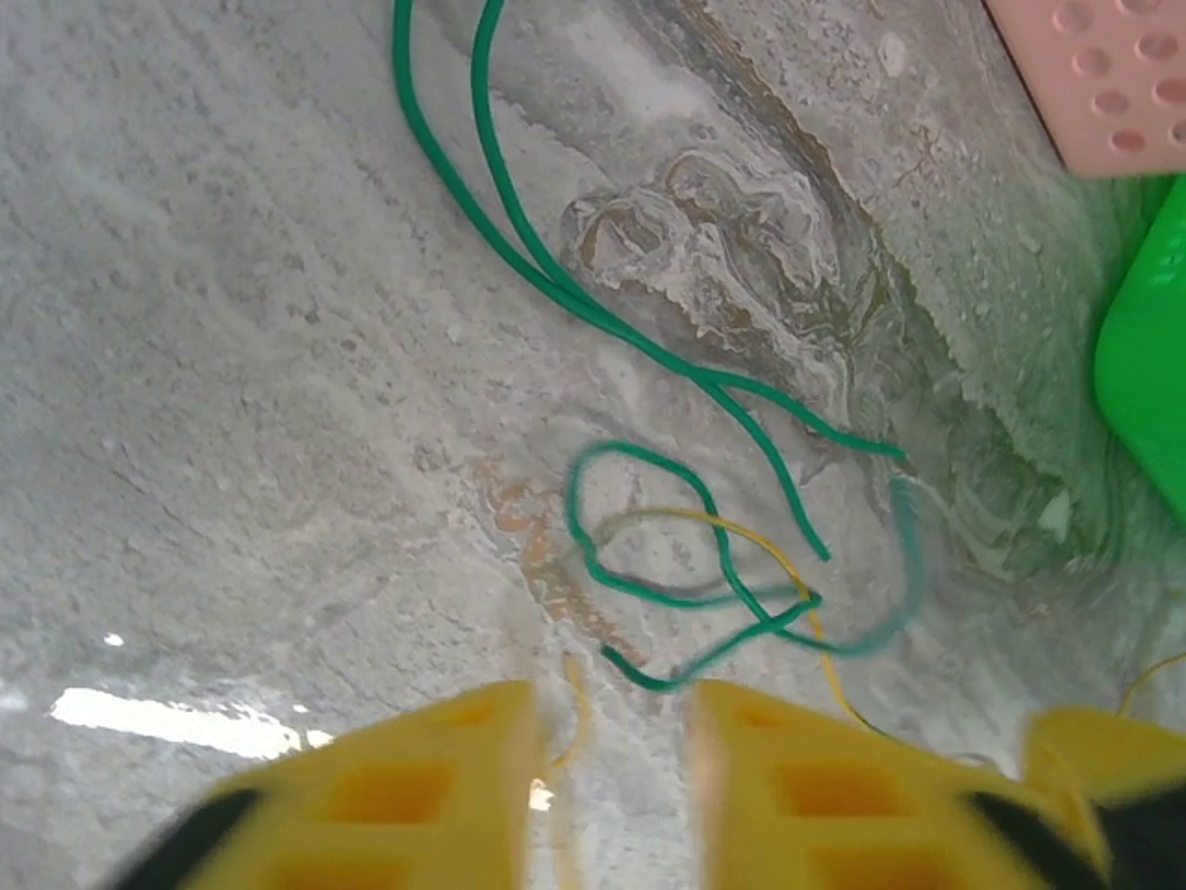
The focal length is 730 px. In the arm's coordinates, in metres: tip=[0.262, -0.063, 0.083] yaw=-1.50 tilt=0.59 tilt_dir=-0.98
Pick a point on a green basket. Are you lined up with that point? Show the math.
Green basket: at (1142, 338)
Spot straight below the gripper: (442, 563)
Error right in the picture ≈ 0.232 m
Error up in the picture ≈ 0.044 m
Picture right, in the arm's axes = (cos(yaw), sin(yaw)) = (cos(-1.50), sin(-1.50)) = (0.071, -0.997)
Picture up, in the arm's axes = (-sin(yaw), cos(yaw)) = (0.997, 0.071)
Move = error right × picture right + error up × picture up = 0.232 × (0.071, -0.997) + 0.044 × (0.997, 0.071) = (0.060, -0.228) m
Target = tip + move = (0.262, -0.063) + (0.060, -0.228) = (0.322, -0.291) m
Length of the move = √(0.060² + (-0.228)²) = 0.236 m
Lined up (within 0.02 m)? 0.236 ≥ 0.02, so no
